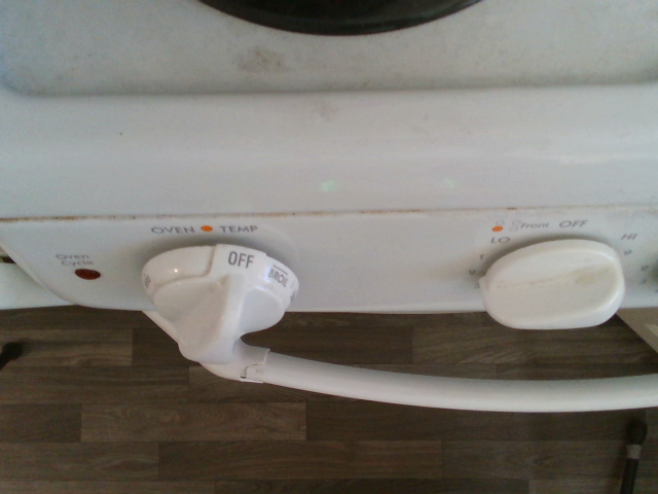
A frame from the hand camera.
1. Which is more close to camera, the burner knob at (552, 285) or pixel (360, 66)?
pixel (360, 66)
2. Between pixel (261, 450) and pixel (376, 265), which is nearer the lens?
pixel (376, 265)
3. Let me know how far beyond pixel (214, 44) pixel (157, 380) sits along the viewing direction. Measure in inches.
approximately 34.7 inches
4. is pixel (315, 320) behind pixel (69, 67) depth-wise
Return a boolean.
true
